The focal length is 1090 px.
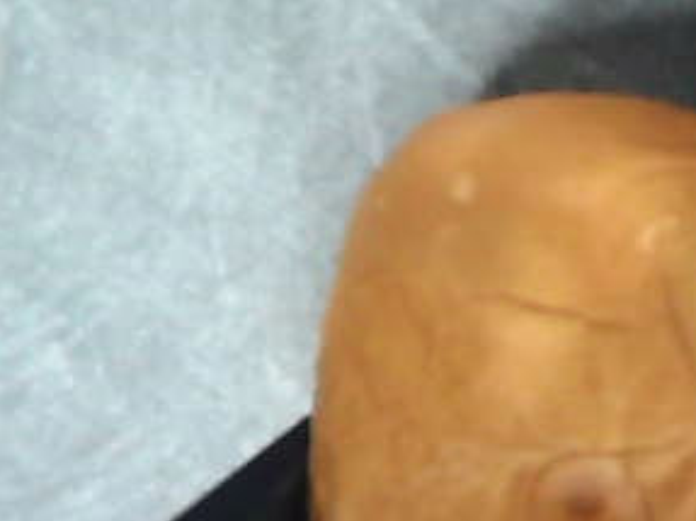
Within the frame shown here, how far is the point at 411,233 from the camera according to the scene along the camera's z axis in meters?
0.104

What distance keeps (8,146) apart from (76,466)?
49mm

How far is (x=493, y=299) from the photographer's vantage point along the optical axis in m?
0.097

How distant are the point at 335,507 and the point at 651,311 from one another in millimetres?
37

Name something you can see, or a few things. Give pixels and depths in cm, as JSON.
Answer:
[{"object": "potato", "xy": [549, 384], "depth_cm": 9.6}]

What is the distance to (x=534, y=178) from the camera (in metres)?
0.099

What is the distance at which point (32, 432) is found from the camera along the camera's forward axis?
17.2 centimetres

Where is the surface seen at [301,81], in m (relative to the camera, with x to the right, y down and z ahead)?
(-0.006, -0.023, 0.141)

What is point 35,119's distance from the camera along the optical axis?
153 mm

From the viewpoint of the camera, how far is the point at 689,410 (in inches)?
3.69

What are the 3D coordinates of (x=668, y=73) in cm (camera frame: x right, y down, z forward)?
(3.9, -2.3, 12.8)

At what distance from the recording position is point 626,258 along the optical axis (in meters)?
0.093

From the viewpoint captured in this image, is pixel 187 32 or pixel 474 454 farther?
pixel 187 32

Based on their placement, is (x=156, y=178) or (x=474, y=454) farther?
(x=156, y=178)

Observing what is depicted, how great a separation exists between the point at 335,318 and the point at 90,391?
2.64 inches

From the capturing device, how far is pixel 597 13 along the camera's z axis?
12.7 cm

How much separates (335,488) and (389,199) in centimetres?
2.8

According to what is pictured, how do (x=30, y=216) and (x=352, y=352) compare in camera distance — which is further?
(x=30, y=216)
